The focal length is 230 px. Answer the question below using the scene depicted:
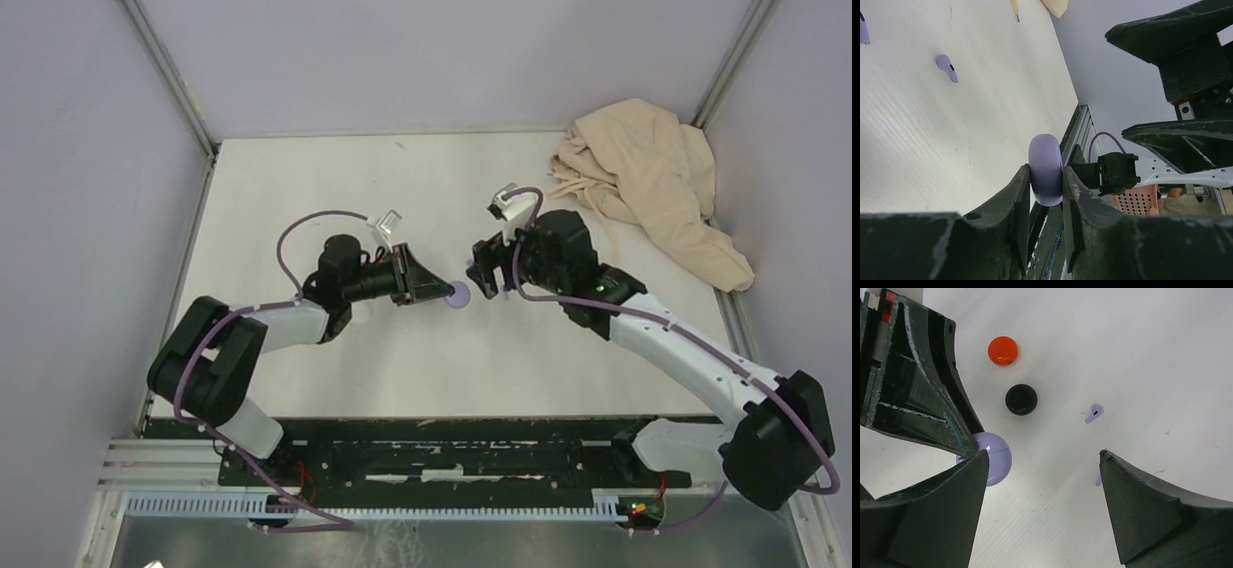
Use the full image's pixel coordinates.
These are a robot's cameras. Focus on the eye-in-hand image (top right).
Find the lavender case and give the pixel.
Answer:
(1046, 175)

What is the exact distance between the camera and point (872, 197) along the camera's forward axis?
17.8cm

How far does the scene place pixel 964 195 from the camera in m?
0.260

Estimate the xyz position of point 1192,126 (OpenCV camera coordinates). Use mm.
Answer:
(85, -8, 136)

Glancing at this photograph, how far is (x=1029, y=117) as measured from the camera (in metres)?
0.417

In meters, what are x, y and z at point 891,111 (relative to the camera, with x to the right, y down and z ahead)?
(-0.140, -0.025, 0.199)

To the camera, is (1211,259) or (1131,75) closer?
(1211,259)

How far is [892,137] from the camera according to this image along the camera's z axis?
19.7 cm

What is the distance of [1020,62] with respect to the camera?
41.9cm

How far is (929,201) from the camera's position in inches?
8.65

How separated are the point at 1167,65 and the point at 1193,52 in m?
0.021

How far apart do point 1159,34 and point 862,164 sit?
24.8cm

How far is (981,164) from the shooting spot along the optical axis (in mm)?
292

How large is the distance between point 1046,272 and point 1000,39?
0.400 m

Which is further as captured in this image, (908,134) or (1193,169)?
(908,134)

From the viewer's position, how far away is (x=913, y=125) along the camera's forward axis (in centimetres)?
21.6

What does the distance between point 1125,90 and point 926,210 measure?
64.0cm

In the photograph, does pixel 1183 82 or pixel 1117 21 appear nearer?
pixel 1183 82
